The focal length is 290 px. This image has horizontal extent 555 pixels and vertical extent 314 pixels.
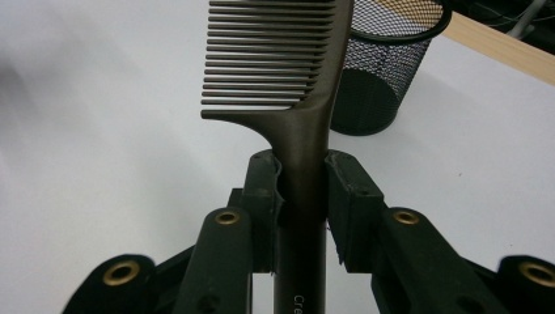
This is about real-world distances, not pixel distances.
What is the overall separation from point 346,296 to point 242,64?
0.529ft

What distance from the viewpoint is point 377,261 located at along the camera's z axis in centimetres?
7.1

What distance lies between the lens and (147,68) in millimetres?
309

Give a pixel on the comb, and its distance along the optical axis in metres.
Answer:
(288, 72), 0.090 metres

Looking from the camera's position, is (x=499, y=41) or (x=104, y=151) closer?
(x=104, y=151)

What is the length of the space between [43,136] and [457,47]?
1.426 ft

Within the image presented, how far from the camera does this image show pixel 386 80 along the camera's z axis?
20.3 centimetres

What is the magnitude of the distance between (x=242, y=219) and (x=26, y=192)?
0.252 m

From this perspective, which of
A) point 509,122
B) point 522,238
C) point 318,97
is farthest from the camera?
point 509,122

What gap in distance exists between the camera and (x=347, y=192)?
73 mm

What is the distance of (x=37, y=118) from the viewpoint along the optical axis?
27.2 cm

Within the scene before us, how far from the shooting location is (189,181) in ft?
0.762

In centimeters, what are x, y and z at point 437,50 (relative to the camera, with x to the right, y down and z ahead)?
(18.0, -11.9, 31.6)

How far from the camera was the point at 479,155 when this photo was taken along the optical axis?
0.240m

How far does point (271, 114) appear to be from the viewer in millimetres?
90

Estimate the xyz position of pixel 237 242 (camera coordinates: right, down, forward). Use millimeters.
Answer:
(-8, 18, 61)

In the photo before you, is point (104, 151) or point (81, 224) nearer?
point (81, 224)

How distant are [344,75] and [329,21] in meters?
0.124
